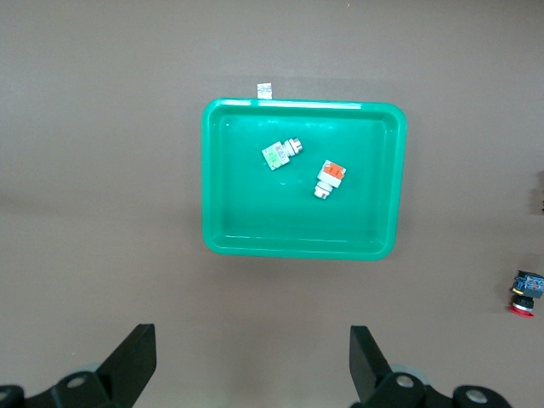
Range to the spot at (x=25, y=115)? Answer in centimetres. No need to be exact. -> It's roughly 56 centimetres from the lens.
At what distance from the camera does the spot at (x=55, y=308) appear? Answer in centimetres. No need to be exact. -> About 63 centimetres from the camera.
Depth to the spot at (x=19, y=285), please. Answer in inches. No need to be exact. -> Close to 25 inches.
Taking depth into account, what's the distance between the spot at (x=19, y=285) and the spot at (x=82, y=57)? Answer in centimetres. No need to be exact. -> It's about 44 centimetres.
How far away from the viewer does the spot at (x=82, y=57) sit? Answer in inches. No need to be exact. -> I'd estimate 21 inches.
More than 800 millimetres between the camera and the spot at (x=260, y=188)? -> no
